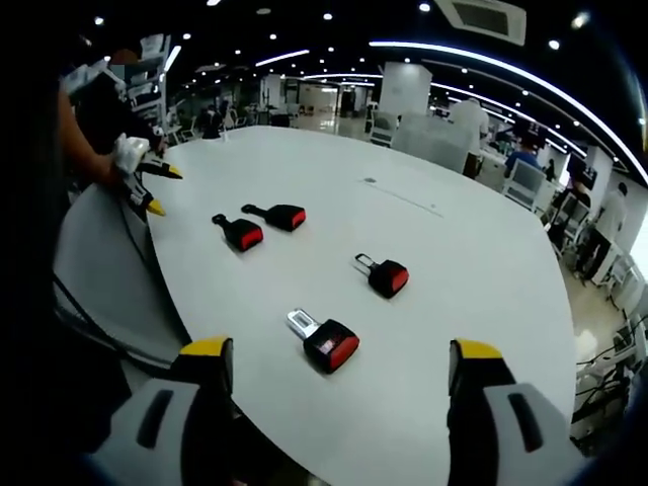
the spot at pixel (292, 253) depth (from camera)	35.6 cm.
the spot at pixel (464, 185) or the spot at pixel (337, 240) farther away	The spot at pixel (464, 185).
camera depth of the spot at pixel (513, 224)	56.7 cm.
distance camera to the spot at pixel (415, 414)	16.7 cm.
sensor-to-spot at pixel (150, 276) distance	28.5 cm.
